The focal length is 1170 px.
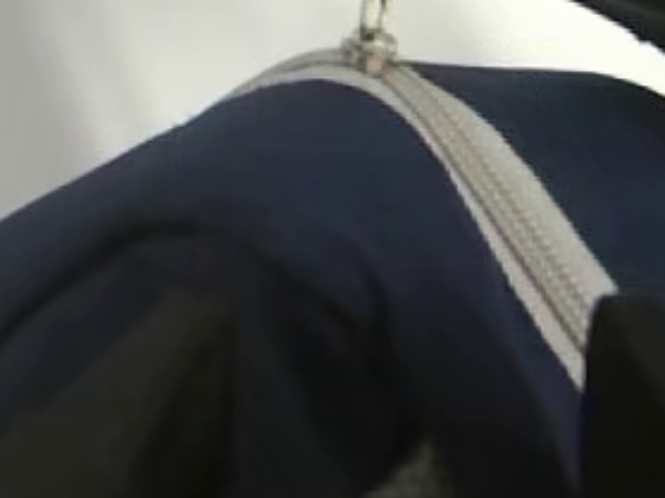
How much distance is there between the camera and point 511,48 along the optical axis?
21.19 inches

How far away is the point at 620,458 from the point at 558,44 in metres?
0.471

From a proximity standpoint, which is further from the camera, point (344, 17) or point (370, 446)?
point (344, 17)

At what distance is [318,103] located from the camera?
153 mm

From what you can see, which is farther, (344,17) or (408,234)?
(344,17)

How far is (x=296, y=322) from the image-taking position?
0.414 ft

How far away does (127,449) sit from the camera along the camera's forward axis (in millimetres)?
93

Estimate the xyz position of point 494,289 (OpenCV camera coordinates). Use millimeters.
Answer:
(18, 4, 131)

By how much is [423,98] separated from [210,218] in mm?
35

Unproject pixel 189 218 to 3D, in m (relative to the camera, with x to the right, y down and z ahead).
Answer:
(-0.016, -0.004, 0.137)

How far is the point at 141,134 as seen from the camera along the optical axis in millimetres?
400

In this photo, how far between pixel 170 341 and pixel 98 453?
19mm

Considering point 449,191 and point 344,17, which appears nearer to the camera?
point 449,191

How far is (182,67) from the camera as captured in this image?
42.1 centimetres

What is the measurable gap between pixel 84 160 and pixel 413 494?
0.282 meters

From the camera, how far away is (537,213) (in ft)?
0.459

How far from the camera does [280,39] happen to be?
455mm

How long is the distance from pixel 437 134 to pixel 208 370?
48 millimetres

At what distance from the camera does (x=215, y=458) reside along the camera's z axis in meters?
0.125

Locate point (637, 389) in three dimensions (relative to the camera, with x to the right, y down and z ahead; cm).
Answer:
(2.7, 1.3, 10.6)
